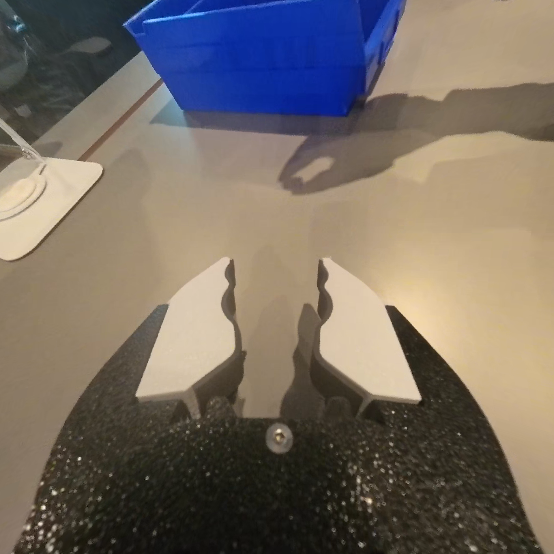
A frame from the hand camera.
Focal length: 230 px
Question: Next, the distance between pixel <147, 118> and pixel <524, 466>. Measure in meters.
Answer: 0.557 m

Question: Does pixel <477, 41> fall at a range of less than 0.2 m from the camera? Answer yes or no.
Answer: No

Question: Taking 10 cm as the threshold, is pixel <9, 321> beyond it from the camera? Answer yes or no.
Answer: Yes

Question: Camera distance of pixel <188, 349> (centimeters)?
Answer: 7.4 cm

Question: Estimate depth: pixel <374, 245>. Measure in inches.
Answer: 7.7 in

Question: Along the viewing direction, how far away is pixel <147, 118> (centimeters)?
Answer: 38.1 cm

